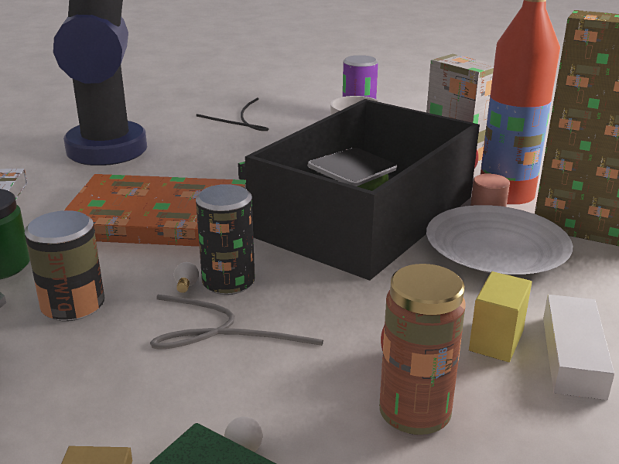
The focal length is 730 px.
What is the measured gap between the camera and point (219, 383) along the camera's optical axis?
751 mm

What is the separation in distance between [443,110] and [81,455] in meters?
0.846

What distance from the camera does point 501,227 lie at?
3.406 feet

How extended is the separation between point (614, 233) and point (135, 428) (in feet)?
2.240

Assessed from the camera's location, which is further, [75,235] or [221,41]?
[221,41]

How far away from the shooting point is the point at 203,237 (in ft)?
2.839

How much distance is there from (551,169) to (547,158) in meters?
0.017

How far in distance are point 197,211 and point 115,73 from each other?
47.2 centimetres

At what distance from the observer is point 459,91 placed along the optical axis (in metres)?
1.211

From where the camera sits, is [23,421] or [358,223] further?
[358,223]

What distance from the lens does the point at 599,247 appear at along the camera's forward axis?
1003mm

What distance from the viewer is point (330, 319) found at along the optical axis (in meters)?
0.853

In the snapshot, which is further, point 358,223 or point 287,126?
point 287,126

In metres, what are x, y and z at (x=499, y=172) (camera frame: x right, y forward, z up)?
(0.286, 1.102, 0.090)

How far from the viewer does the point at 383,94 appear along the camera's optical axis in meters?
1.590

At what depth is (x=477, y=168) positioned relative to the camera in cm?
123.8

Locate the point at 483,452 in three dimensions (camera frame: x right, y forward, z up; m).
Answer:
(0.159, 0.669, -0.202)
